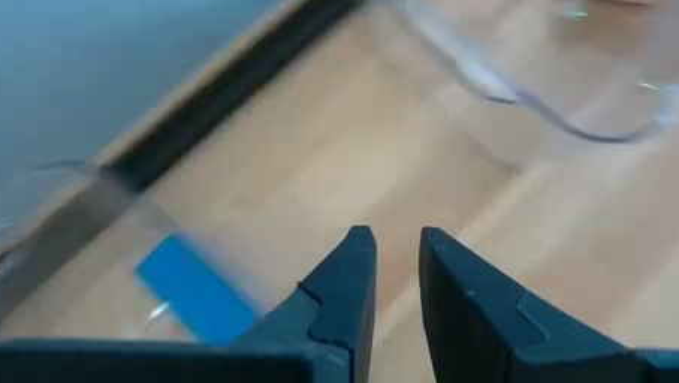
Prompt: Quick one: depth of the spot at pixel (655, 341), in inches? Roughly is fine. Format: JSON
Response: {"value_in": 11}

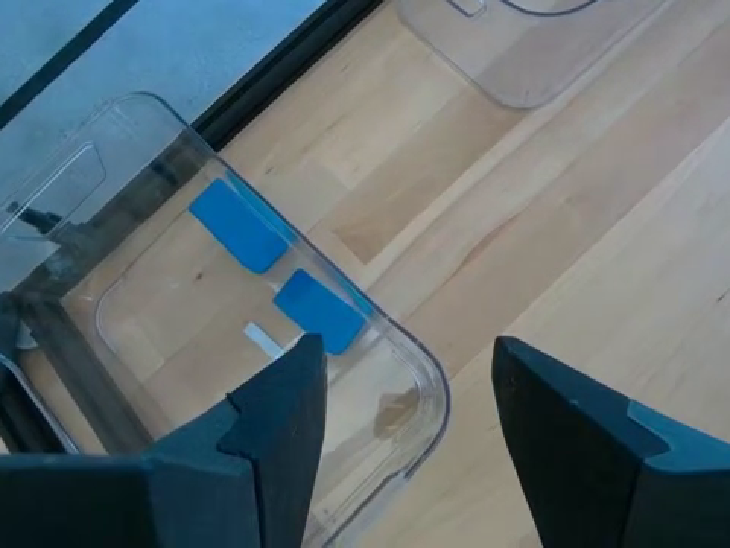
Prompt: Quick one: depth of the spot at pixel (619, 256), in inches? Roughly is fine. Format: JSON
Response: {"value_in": 13}

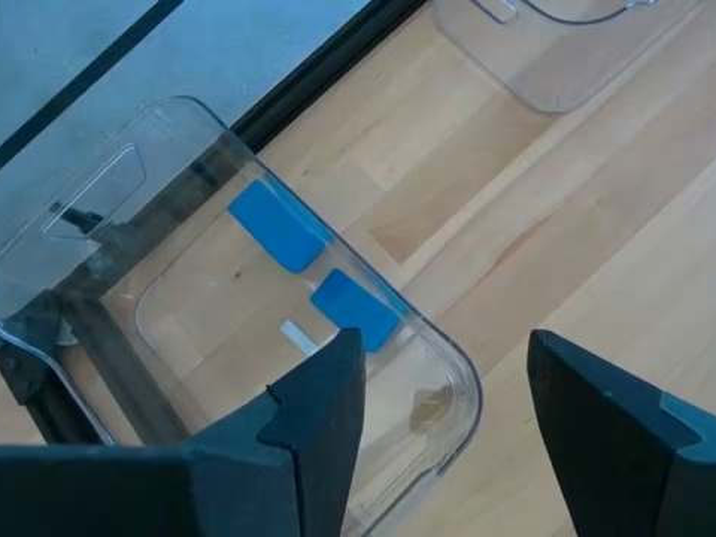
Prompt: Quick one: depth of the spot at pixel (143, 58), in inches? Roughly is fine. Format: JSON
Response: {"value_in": 57}

